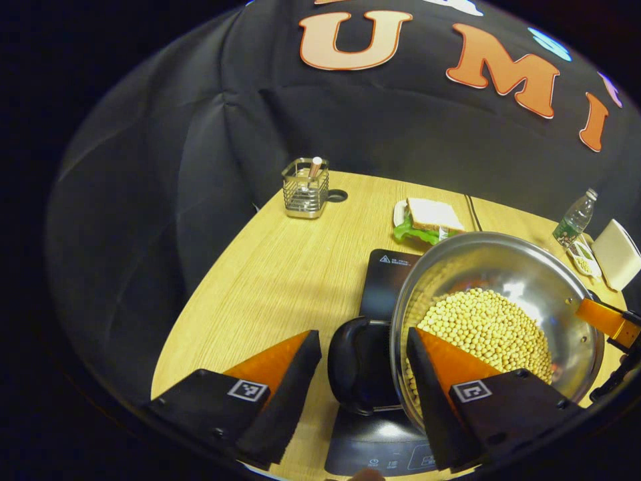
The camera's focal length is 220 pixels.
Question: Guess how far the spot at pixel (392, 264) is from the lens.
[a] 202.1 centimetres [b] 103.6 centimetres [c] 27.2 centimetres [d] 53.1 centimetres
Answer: c

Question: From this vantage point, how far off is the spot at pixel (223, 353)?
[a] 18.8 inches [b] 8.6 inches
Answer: b

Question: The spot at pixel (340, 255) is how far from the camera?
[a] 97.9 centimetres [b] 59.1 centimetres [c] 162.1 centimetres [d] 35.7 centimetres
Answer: d

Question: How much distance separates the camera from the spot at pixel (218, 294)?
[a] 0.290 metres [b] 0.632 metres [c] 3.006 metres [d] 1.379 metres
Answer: a

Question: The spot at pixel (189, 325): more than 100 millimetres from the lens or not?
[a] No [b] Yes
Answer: b

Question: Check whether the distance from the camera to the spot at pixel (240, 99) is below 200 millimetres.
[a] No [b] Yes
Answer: a

